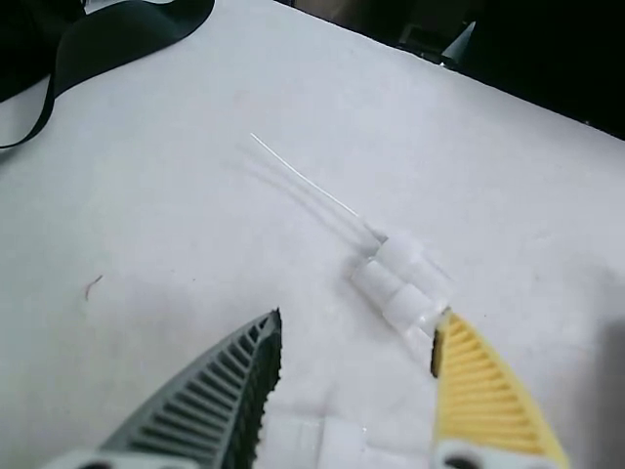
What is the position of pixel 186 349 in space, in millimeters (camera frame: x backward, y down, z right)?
(-204, 52, -59)

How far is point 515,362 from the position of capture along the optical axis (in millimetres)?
230

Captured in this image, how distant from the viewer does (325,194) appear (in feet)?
0.93

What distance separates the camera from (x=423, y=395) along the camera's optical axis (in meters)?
0.21

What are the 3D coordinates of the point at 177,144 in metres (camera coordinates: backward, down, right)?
(-0.288, -0.060, -0.089)

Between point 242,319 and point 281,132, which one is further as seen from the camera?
point 281,132

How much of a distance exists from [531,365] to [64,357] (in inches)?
8.87

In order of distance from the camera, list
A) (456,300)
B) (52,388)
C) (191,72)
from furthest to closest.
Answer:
(191,72) > (456,300) > (52,388)

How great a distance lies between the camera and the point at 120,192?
0.25 metres

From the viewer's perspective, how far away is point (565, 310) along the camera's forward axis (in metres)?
0.26

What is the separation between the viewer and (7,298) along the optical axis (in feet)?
0.67

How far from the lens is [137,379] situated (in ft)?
0.63

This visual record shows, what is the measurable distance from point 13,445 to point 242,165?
7.32 inches

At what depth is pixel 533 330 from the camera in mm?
245

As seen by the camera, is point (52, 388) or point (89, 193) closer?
point (52, 388)

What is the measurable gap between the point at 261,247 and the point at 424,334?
100 mm

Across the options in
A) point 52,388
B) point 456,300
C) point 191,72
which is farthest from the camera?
point 191,72

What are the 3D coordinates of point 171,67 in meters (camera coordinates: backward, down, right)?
(-0.338, -0.129, -0.108)

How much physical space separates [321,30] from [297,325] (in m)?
0.30

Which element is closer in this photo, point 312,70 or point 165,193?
point 165,193

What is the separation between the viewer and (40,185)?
0.25 m

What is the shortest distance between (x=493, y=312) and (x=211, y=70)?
26.7cm

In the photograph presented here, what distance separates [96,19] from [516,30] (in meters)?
0.44
